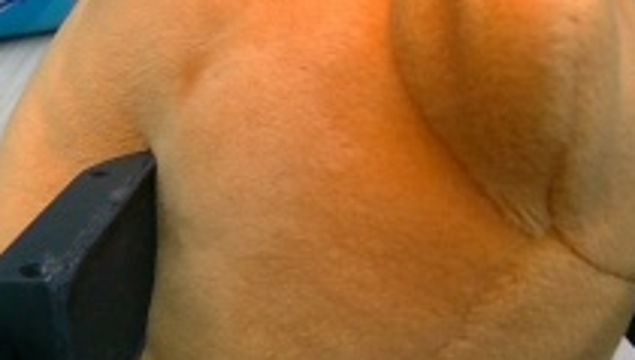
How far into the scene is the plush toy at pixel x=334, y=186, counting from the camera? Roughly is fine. Estimated at 7 cm.
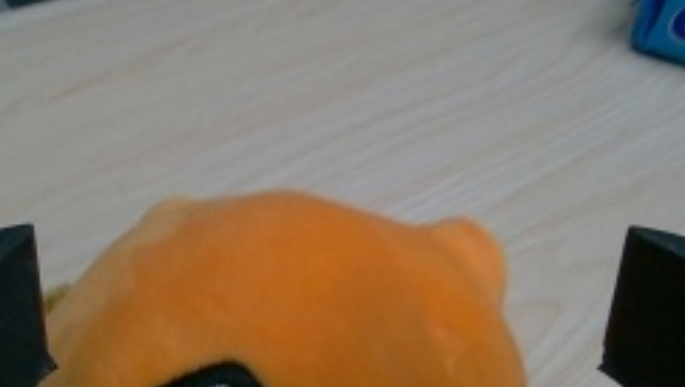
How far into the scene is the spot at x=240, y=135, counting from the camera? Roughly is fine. Estimated at 32 cm.
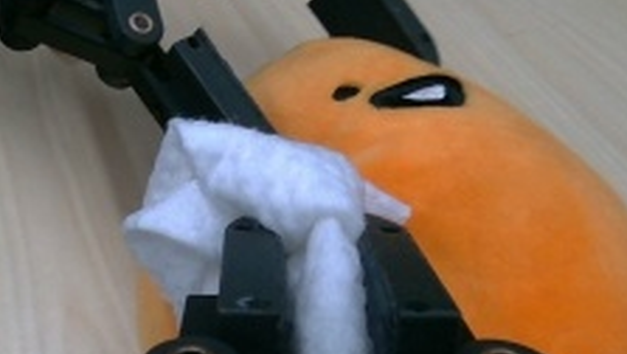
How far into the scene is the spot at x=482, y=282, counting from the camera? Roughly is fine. Estimated at 12 cm.
